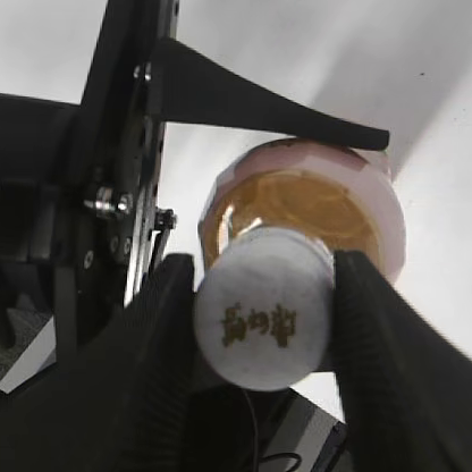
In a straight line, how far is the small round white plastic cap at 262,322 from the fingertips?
Approximately 0.4 inches.
